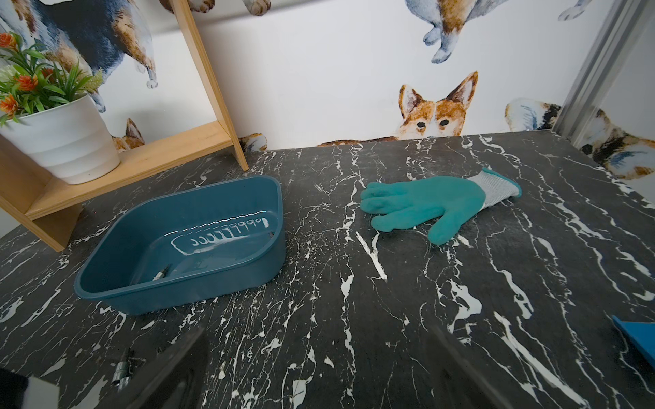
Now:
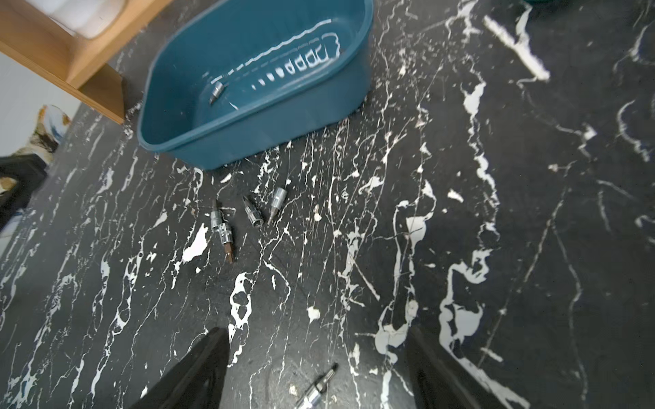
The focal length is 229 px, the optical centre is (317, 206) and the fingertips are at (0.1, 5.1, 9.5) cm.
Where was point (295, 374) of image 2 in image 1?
out of view
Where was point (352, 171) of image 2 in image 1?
[260, 331]
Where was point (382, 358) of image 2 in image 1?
out of view
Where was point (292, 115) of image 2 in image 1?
[221, 281]
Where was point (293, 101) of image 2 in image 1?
[223, 273]
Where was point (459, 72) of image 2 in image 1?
[340, 264]
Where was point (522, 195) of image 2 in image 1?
[370, 365]
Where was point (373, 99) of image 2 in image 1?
[285, 272]
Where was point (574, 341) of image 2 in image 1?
out of view
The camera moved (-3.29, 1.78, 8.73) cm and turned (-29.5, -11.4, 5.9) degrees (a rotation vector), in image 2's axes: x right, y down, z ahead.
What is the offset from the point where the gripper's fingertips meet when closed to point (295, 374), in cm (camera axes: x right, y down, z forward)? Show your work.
Match in image 1: out of view, so can't triangulate
Depth by eye ≈ 17.0 cm
Right of the camera ≈ -1.6 cm
Down from the camera ≈ 11.6 cm
Offset = (right, down, depth) − fingertips = (-1.6, 11.6, 17.0) − (0.1, 5.1, 9.5) = (-1.7, 6.5, 7.5) cm
Would closing now pinch that exact spot? no
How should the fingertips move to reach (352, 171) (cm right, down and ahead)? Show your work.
Match in image 1: (260, 331)
Lens distortion: small
Without the rotation = (260, 331) rotated by (29.5, 11.4, -5.9) degrees = (317, 203)
Disparity in x = 317 − 352 = -35 px
Pixels from centre = 317 − 317 = 0 px
Depth = (focal length × move right − pixels from centre × move ahead) / disparity = (229 × (-3.29) − 0 × 8.73) / (-35) = (-753.41 − 0) / (-35) = -753.41 / (-35) = 21.5 cm
Right of the camera ≈ 3.3 cm
Down from the camera ≈ -3.1 cm
Offset = (right, down, depth) − fingertips = (3.3, -3.1, 21.5) − (0.1, 5.1, 9.5) = (3.2, -8.2, 12.0) cm
Would closing now pinch that exact spot? no
